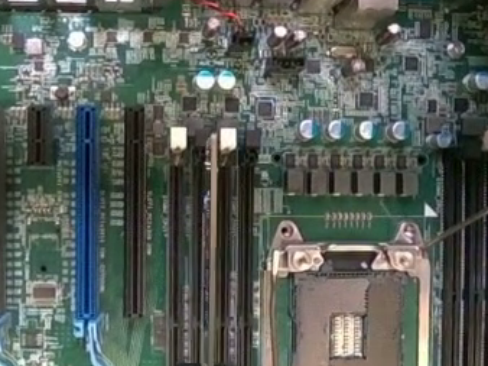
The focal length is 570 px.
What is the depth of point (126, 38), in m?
0.25
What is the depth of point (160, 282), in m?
0.25
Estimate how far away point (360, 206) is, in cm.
25.4
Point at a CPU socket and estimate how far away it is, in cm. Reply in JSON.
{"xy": [347, 326], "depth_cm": 25.4}
